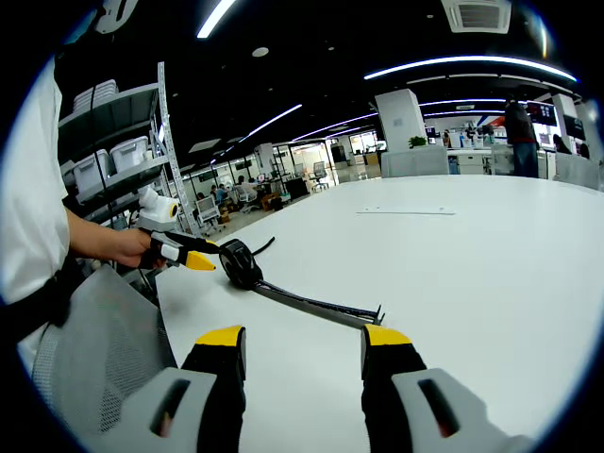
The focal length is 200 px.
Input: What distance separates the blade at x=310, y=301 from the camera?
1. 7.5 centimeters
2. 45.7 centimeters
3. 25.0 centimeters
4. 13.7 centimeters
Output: 3
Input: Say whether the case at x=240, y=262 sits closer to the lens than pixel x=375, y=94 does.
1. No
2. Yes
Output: 2
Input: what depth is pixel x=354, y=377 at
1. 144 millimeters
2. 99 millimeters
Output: 1
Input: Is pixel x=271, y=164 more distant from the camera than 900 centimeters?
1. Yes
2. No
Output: 2
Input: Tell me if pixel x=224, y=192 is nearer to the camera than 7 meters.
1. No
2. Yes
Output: 2
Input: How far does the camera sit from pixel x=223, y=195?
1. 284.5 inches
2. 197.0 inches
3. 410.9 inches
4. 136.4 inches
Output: 2
